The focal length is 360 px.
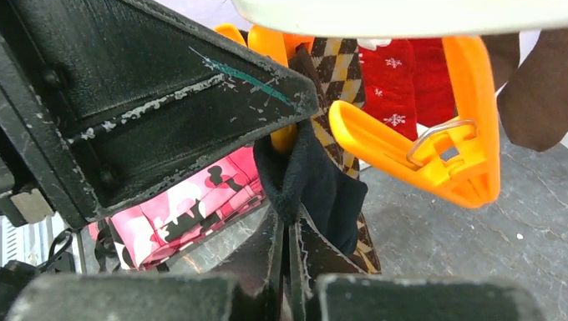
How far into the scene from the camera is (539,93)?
0.364 meters

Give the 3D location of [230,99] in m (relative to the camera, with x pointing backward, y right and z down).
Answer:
(-0.116, -0.017, -0.019)

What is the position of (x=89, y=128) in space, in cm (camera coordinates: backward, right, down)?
(-10.1, -5.4, -0.9)

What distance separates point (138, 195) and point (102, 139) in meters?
0.019

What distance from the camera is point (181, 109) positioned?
0.368 ft

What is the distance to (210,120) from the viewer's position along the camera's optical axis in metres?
0.117

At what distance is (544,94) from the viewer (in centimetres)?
36.0

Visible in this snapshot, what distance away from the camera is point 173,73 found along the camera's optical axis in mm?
108

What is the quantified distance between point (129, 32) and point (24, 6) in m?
0.023

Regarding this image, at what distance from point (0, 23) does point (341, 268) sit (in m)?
0.097

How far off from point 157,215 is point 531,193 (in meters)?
0.531

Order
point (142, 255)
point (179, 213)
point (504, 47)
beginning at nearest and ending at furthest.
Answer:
point (504, 47)
point (142, 255)
point (179, 213)

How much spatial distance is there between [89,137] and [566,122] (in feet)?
1.406

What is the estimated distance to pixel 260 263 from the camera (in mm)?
85

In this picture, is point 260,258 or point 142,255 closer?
point 260,258

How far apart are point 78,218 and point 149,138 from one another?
0.098 feet

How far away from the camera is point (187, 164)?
0.379ft

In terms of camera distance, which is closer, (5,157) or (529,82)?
(5,157)

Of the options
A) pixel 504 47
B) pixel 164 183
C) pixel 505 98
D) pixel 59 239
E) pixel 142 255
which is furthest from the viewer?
pixel 59 239

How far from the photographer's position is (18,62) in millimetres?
88

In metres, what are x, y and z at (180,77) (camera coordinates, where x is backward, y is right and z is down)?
(-0.109, -0.031, -0.025)

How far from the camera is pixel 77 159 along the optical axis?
0.098 m

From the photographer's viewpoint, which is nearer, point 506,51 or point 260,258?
point 260,258
